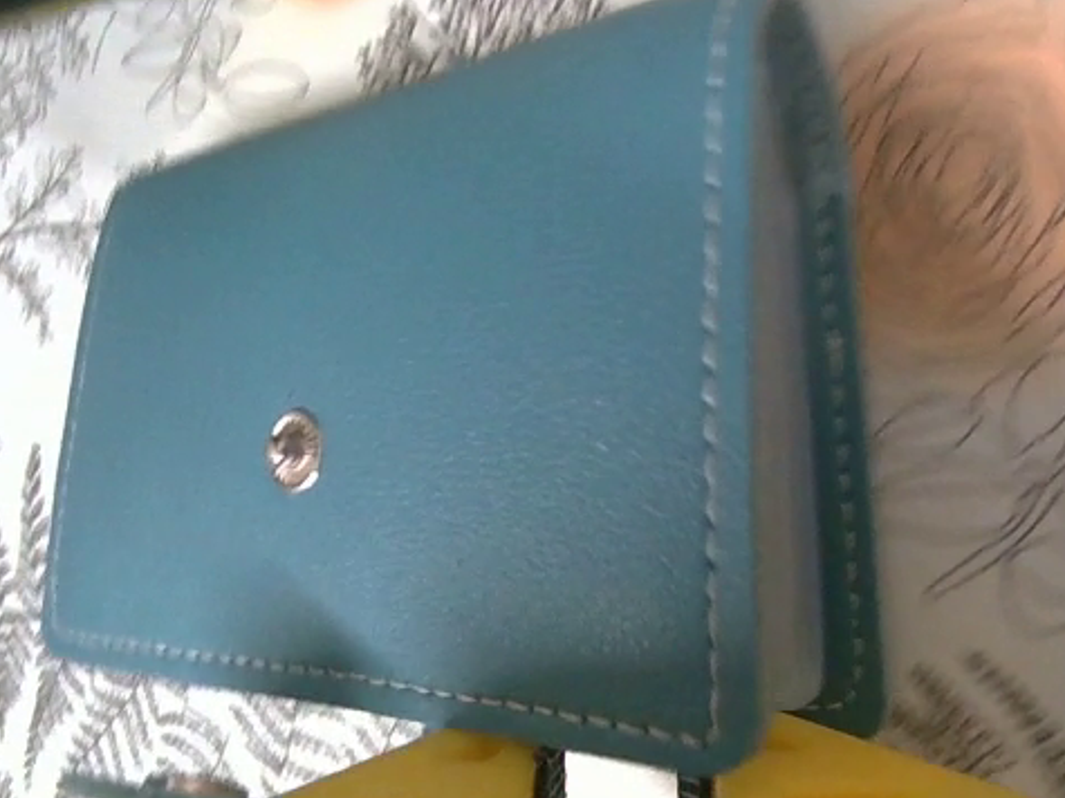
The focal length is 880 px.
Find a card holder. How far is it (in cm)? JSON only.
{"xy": [467, 427], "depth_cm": 8.0}
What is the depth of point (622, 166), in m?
0.075
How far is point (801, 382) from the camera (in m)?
0.084
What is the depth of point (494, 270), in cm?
8.1
